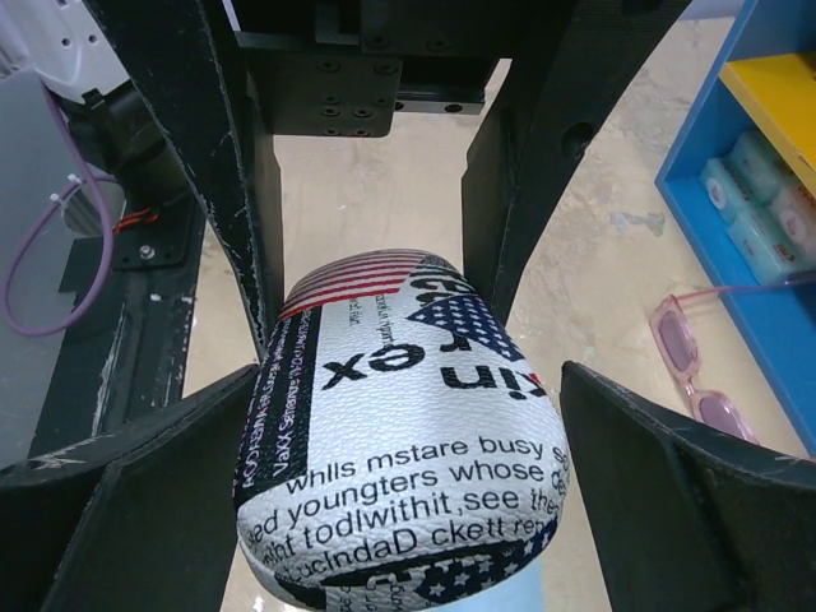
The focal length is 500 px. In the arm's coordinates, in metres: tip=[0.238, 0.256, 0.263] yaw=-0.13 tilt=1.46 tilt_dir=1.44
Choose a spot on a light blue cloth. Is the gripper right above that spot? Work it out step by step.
Light blue cloth: at (519, 593)
Going straight down, the gripper lands at: (413, 373)
Gap right in the picture: about 0.066 m
Gap up in the picture: about -0.040 m
Picture right, in the arm's axes = (cos(yaw), sin(yaw)) = (cos(-0.13), sin(-0.13)) = (0.992, -0.130)
Picture up, in the arm's axes = (-sin(yaw), cos(yaw)) = (0.130, 0.992)
Move = gap right * picture right + gap up * picture up = 0.066 * (0.992, -0.130) + (-0.040) * (0.130, 0.992) = (0.060, -0.048) m
Target = tip + move = (0.238, 0.256) + (0.060, -0.048) = (0.298, 0.208) m
Length of the move = sqrt(0.060^2 + (-0.048)^2) = 0.077 m
Lined up (within 0.02 m)? 0.077 >= 0.02, so no
